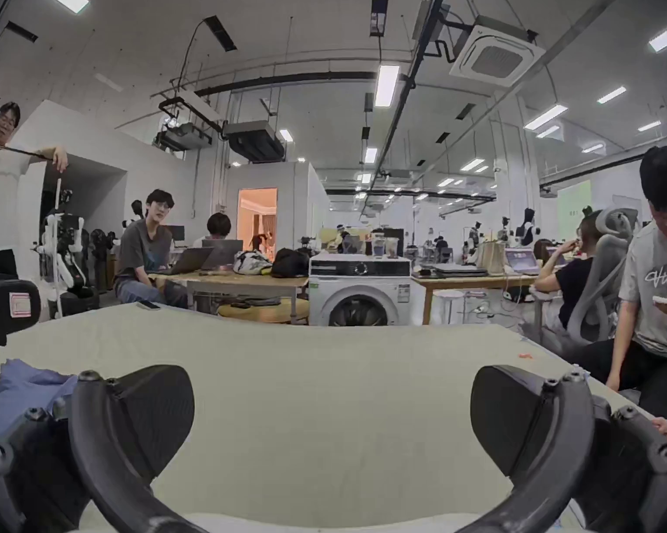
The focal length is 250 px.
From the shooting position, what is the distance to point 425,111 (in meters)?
6.447

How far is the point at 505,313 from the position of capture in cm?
283.0

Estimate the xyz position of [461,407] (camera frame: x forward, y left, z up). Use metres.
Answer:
(0.466, -0.293, -0.330)

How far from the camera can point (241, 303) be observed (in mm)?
1957

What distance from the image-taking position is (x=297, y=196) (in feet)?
20.484

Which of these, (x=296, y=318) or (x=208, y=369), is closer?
(x=208, y=369)

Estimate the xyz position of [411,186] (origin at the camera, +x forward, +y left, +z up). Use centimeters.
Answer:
(828.9, -283.3, 286.3)

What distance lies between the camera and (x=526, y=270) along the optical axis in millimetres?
1481

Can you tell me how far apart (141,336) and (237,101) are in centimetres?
689.8

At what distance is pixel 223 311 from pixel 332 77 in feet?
12.439

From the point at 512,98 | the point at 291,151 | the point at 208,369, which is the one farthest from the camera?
the point at 291,151

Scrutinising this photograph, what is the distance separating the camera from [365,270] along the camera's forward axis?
1.385 m

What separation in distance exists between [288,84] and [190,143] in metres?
2.996

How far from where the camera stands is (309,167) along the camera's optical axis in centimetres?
629.5

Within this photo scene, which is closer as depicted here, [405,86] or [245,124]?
[405,86]

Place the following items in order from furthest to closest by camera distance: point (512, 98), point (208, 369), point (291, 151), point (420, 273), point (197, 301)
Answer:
1. point (291, 151)
2. point (512, 98)
3. point (197, 301)
4. point (420, 273)
5. point (208, 369)

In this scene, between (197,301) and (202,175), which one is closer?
(197,301)

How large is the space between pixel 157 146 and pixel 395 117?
568.8 centimetres

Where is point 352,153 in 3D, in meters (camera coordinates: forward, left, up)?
(8.201, -0.679, 4.029)

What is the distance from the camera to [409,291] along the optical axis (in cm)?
138.7

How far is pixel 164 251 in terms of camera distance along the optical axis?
5.426ft

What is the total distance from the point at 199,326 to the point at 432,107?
816.4 centimetres

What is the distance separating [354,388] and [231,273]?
1131 mm
